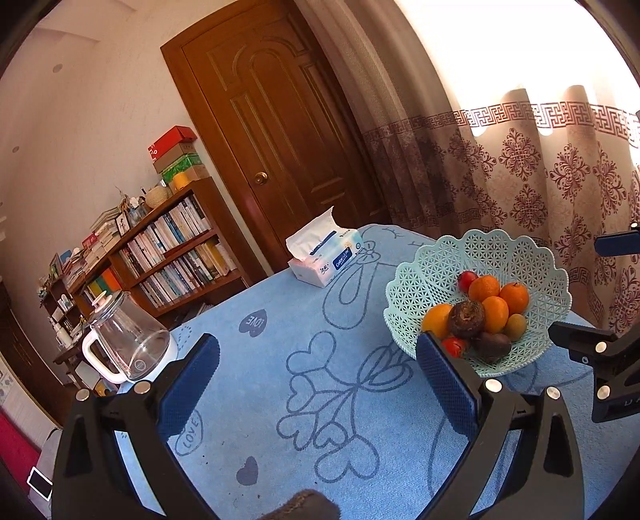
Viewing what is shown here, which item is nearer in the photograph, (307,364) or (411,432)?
(411,432)

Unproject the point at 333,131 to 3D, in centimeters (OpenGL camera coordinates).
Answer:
(8.6, 71.2, -118.4)

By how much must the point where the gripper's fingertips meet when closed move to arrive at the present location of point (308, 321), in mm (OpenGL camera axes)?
(-14, -55, -247)

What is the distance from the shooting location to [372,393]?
0.229 m

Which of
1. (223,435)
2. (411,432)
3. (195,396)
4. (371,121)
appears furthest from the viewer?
(371,121)

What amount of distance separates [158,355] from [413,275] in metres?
0.485

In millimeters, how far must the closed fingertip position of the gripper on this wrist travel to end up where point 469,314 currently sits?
163

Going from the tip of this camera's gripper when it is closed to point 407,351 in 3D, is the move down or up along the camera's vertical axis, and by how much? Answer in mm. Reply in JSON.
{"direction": "down", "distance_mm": 42}

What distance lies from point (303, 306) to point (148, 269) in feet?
4.418

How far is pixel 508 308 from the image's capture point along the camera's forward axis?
0.203m

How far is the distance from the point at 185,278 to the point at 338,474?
141.3cm

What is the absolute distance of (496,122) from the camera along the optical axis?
42.0cm

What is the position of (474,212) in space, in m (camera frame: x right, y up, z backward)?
(0.622, 0.205, -0.822)

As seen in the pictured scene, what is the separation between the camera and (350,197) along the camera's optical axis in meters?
1.340

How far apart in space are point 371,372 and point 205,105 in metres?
1.470

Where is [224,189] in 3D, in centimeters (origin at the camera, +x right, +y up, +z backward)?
(-53.0, 42.2, -129.0)

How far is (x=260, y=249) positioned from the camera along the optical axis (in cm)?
145.0

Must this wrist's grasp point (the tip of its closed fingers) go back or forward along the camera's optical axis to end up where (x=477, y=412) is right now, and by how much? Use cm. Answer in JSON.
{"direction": "back", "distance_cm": 7.7}

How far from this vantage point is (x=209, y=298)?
1.465 meters

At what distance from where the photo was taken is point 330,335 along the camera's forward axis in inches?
13.02

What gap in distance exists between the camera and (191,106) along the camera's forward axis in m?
1.056

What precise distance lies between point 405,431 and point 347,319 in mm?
186

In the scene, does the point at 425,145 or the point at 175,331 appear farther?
the point at 425,145

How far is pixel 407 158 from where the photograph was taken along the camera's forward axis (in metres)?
0.844

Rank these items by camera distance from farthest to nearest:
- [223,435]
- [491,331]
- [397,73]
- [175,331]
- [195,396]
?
1. [397,73]
2. [175,331]
3. [223,435]
4. [491,331]
5. [195,396]

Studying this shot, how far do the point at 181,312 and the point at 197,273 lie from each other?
356 mm

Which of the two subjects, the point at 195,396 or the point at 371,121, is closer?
the point at 195,396
